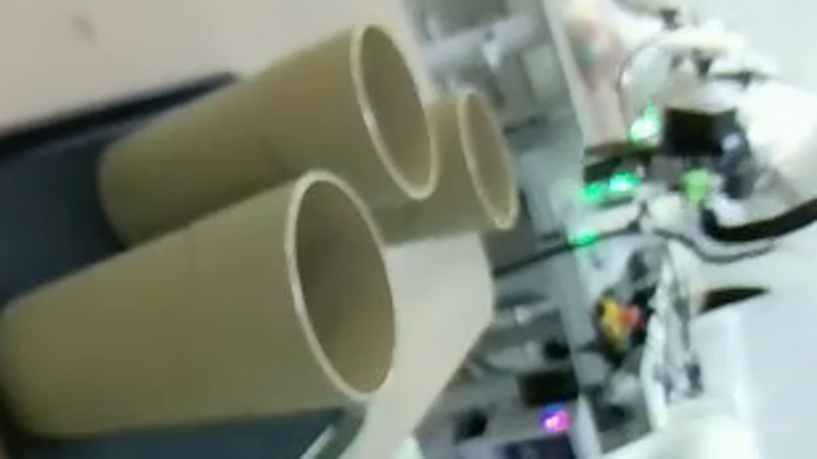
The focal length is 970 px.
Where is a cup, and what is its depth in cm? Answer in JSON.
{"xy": [255, 309], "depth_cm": 32.1}
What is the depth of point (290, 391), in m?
0.337
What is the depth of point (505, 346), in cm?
287.1
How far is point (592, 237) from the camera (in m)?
2.104
